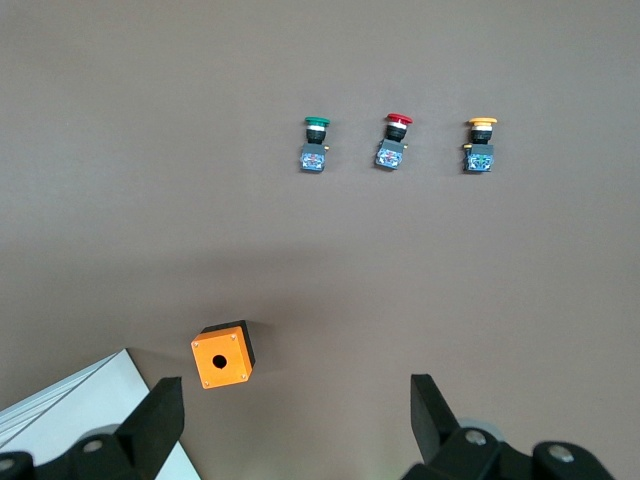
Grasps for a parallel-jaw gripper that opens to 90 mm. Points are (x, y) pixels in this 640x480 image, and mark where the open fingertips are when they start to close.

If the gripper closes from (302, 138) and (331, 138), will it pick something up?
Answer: Yes

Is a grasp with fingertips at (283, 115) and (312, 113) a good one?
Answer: No

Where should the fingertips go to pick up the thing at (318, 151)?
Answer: [[298, 143], [332, 147]]

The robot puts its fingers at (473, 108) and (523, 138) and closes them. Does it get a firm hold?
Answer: No

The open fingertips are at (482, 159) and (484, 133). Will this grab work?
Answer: No

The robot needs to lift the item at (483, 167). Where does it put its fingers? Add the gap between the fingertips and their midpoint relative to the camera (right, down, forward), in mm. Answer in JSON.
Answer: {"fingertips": [[458, 144], [495, 147]], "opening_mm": 57, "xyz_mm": [234, -145, 583]}

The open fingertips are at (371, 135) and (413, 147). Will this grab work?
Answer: Yes

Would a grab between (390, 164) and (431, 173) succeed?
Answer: No

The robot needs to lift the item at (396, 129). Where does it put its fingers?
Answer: [[375, 137], [408, 147]]

